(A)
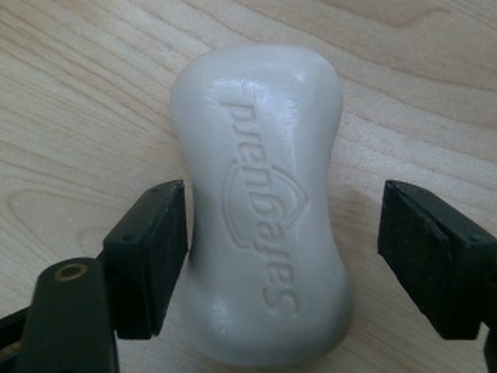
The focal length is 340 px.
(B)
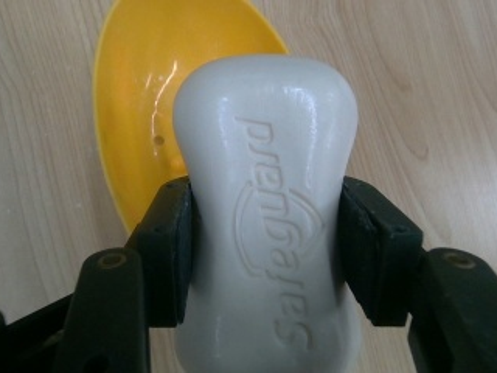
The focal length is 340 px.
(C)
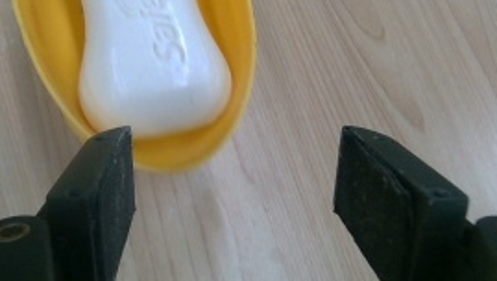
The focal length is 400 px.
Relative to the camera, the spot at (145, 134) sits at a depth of 0.137 m.
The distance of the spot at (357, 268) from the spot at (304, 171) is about 0.049 m.
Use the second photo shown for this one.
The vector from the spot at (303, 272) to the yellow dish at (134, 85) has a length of 0.120 m.
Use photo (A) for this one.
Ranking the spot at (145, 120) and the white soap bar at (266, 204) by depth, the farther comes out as the spot at (145, 120).
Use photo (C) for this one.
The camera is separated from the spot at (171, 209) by 0.169 m.
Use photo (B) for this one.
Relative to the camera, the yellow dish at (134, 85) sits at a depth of 0.157 m.
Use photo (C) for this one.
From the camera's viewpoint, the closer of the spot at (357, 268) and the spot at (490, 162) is the spot at (357, 268).
